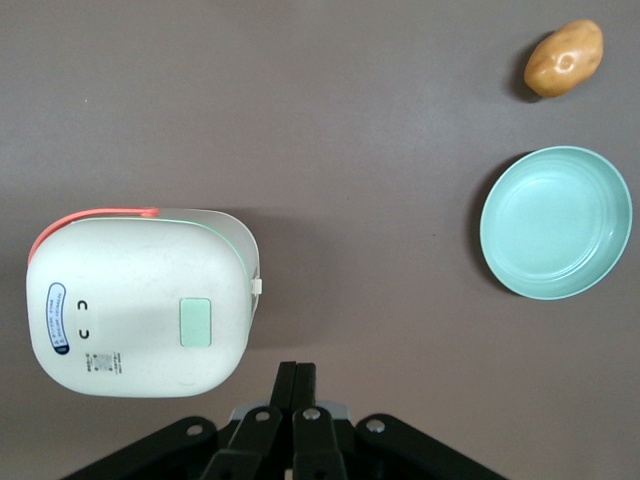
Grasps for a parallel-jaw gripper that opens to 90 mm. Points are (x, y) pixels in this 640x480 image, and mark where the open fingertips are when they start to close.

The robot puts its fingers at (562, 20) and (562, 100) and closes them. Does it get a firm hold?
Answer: Yes

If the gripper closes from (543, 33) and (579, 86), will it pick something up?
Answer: Yes

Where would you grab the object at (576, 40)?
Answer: [[538, 32], [579, 91]]

